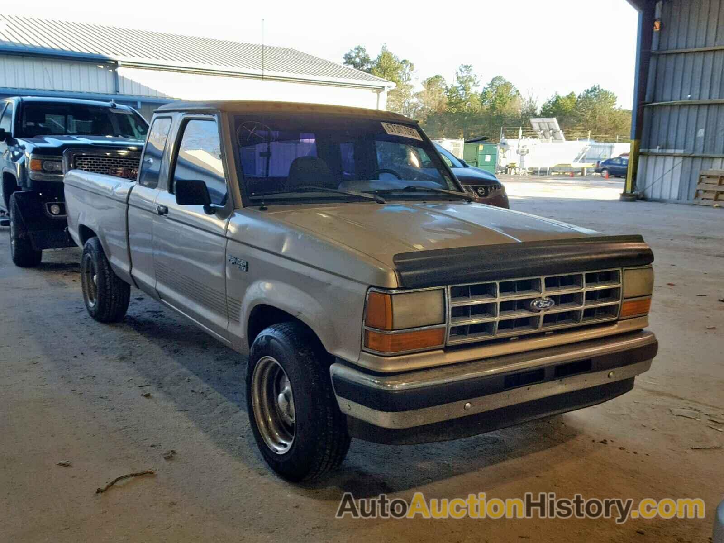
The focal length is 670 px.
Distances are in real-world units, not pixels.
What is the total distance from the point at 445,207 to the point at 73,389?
2633 mm

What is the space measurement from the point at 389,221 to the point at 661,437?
198 centimetres

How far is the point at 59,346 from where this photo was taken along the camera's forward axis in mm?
5172

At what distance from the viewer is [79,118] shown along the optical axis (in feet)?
29.5

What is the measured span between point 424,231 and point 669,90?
19.9 meters

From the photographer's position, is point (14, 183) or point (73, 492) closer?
point (73, 492)

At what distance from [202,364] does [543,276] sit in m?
2.80

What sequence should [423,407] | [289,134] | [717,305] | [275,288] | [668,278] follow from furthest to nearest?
1. [668,278]
2. [717,305]
3. [289,134]
4. [275,288]
5. [423,407]

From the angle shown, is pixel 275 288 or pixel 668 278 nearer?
pixel 275 288

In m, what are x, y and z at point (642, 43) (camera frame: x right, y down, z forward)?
(8.46, -6.88, 20.34)

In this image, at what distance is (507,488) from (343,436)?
86cm

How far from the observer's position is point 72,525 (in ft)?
9.33

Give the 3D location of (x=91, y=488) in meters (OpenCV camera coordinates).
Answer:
(-1.26, 1.01, 3.14)

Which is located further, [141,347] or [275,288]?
[141,347]

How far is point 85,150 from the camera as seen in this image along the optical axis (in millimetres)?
7352

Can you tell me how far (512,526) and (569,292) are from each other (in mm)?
1062

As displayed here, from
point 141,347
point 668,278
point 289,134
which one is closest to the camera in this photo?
point 289,134

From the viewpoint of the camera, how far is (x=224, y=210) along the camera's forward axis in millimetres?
3695

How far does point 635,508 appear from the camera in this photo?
3076 mm

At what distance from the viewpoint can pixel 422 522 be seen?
2.94 metres

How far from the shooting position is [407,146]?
4.49 metres

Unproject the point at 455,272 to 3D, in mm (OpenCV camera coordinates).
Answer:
(383, 3, 2752)

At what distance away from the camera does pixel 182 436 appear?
3.70m
